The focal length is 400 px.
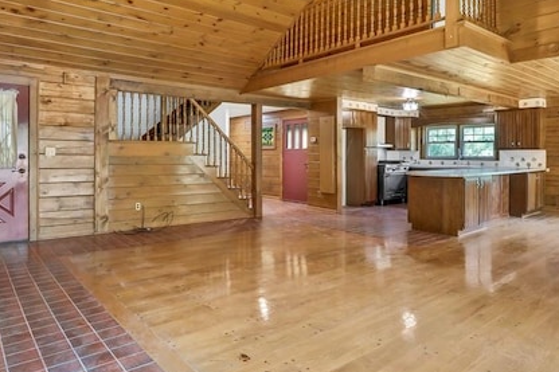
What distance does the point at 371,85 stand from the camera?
6039 millimetres

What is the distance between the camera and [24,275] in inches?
160

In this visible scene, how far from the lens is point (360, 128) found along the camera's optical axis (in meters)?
8.28

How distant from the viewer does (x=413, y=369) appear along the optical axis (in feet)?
6.75

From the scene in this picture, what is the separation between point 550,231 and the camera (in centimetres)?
545

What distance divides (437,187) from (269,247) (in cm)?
248

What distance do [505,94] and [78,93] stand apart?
6956 mm

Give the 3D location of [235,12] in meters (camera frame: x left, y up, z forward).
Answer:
(0.52, 2.15, 4.95)

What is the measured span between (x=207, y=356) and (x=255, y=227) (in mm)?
3967

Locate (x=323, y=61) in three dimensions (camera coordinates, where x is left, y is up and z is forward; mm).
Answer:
(-599, 1677, 5253)

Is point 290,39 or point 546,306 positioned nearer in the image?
point 546,306

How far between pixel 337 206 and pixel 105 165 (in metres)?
3.98

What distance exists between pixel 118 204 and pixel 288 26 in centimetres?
356

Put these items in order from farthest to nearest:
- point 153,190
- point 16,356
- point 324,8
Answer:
point 153,190, point 324,8, point 16,356

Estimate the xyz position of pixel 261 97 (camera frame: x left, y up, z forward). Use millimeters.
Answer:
(295, 1610, 7258)

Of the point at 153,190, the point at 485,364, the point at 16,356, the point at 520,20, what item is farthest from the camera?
the point at 153,190

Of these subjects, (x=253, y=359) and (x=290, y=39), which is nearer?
(x=253, y=359)

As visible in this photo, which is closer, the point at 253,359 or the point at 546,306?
the point at 253,359

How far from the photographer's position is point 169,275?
3.92m

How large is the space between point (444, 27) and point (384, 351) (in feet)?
10.1

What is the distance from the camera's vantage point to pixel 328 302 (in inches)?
120

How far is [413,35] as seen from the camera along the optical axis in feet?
13.3

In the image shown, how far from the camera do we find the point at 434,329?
2.49m
